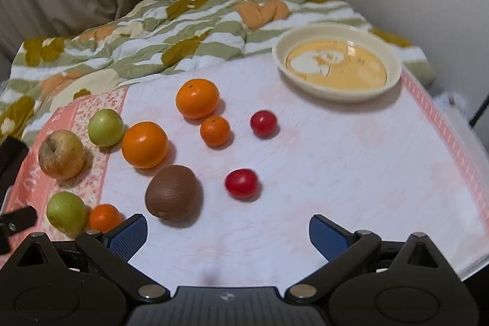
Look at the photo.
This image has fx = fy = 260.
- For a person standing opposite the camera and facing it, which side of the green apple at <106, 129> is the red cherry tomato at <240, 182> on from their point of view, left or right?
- Left
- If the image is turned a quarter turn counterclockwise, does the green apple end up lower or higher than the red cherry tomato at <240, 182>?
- Lower
